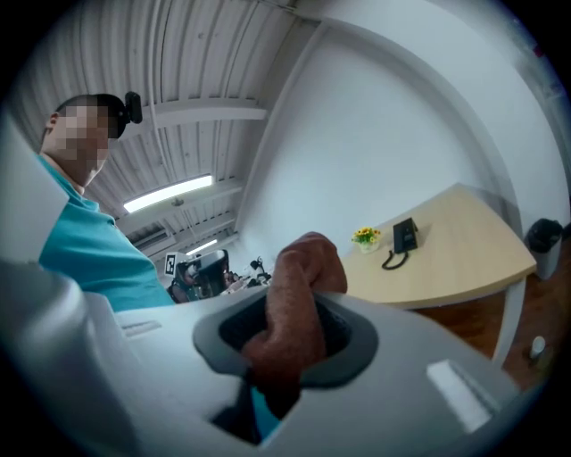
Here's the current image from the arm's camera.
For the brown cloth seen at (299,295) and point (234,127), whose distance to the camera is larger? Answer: point (234,127)
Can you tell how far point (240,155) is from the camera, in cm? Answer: 232.9 cm
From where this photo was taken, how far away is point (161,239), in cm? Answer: 253.3 cm
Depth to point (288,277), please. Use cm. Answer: 9.0 cm
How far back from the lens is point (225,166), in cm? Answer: 235.7 cm
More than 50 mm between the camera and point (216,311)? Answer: yes
